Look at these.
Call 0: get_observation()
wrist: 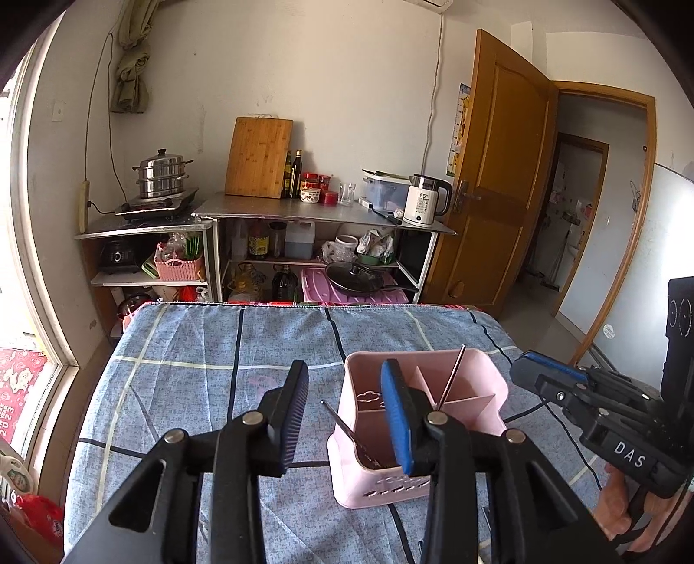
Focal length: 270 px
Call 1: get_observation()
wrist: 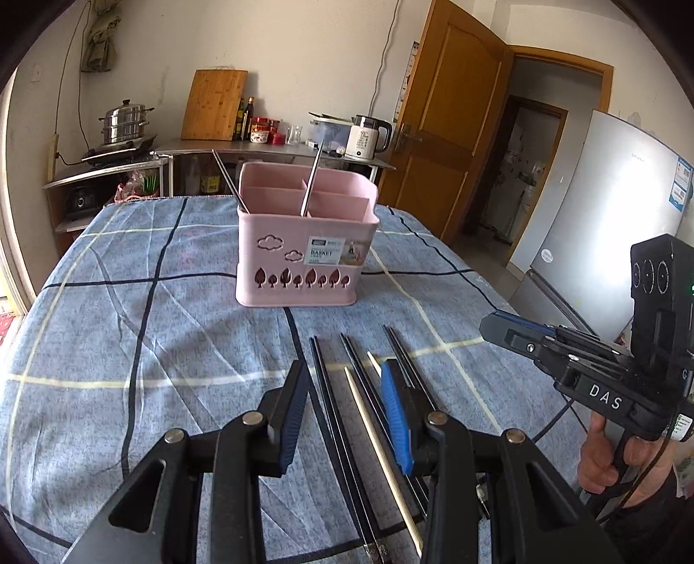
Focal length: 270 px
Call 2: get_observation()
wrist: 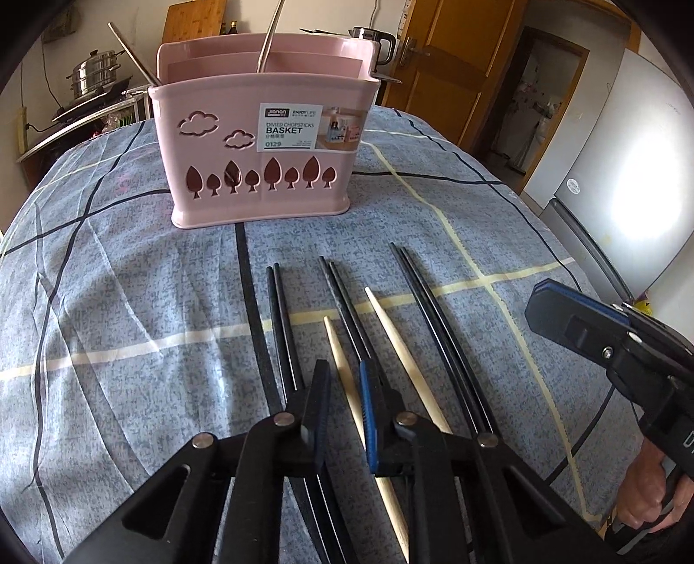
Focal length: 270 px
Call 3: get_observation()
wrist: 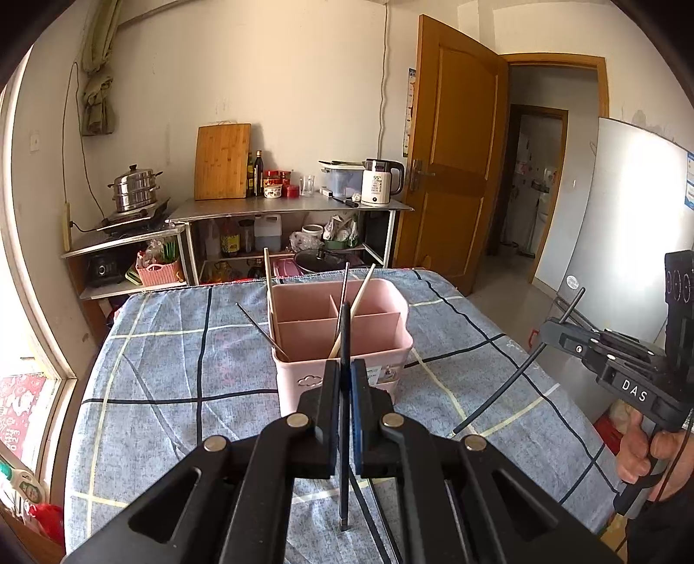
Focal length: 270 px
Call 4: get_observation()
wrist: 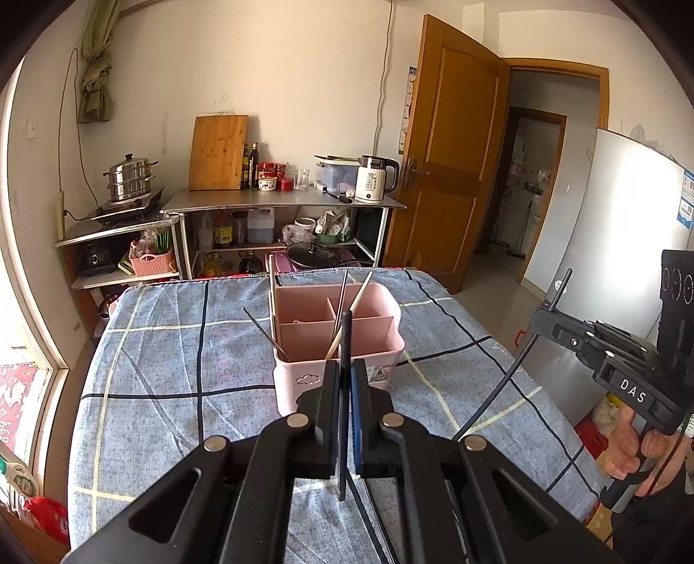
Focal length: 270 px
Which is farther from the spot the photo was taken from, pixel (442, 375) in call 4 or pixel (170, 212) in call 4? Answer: pixel (170, 212) in call 4
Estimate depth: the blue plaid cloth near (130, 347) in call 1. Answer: 195 mm
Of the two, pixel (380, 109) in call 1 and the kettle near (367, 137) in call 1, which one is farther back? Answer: pixel (380, 109) in call 1
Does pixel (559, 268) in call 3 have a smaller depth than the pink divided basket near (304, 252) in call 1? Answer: no
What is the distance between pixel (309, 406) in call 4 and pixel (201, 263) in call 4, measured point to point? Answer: 1531 mm
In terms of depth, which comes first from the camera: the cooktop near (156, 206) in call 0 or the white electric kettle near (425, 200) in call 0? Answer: the cooktop
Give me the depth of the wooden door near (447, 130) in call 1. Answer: 1317 mm
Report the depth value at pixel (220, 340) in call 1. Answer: 236 mm
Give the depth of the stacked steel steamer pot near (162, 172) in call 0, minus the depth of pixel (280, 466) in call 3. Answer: 815 mm
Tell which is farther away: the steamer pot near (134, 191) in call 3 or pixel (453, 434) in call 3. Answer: the steamer pot near (134, 191) in call 3
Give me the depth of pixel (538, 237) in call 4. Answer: 2234 mm
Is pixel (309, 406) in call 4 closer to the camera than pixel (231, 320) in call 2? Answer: yes
